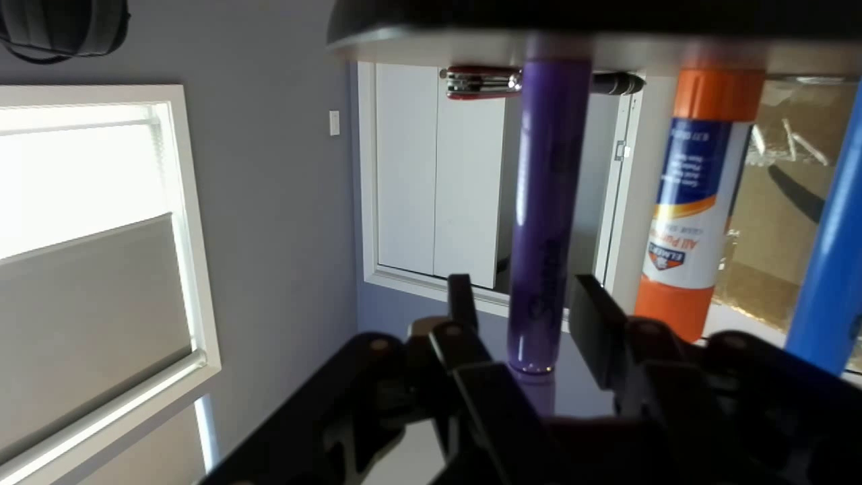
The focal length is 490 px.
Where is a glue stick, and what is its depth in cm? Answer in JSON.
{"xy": [716, 102], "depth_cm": 16.7}
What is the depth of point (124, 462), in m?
1.669
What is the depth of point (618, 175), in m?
1.867
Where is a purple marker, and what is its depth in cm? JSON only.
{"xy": [555, 93], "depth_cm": 12.0}
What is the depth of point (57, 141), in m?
1.401
